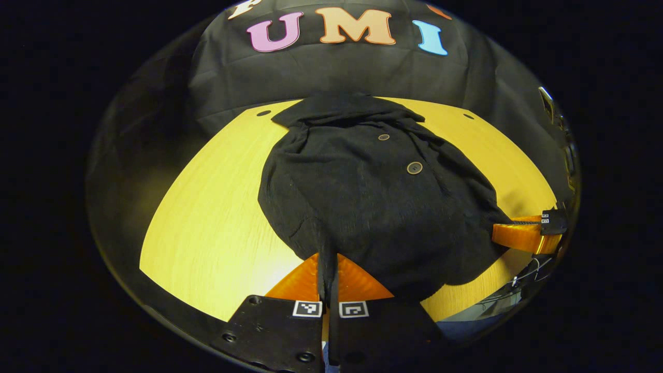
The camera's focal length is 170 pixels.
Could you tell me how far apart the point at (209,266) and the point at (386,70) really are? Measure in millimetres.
~888 millimetres
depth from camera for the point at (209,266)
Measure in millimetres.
~119 millimetres
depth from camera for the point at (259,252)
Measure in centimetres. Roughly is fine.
~14 centimetres
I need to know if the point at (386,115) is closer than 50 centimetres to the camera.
yes
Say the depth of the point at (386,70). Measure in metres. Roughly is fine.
~0.52 metres
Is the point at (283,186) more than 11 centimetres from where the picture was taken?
yes
